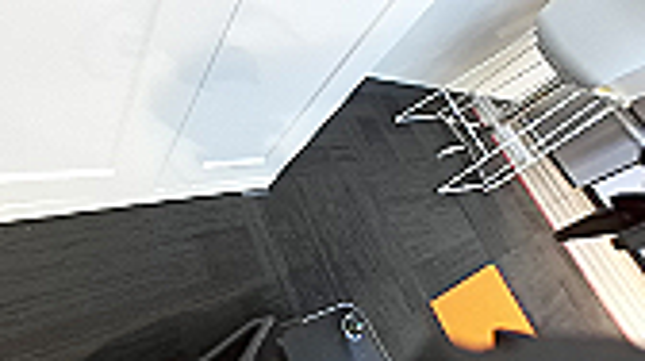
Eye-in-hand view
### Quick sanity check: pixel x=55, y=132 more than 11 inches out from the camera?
Yes.

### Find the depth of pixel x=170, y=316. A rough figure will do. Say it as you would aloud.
Thirty-two inches.

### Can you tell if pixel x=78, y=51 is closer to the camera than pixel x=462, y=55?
Yes.

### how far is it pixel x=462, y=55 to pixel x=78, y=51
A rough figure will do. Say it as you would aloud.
Eighty-eight inches.

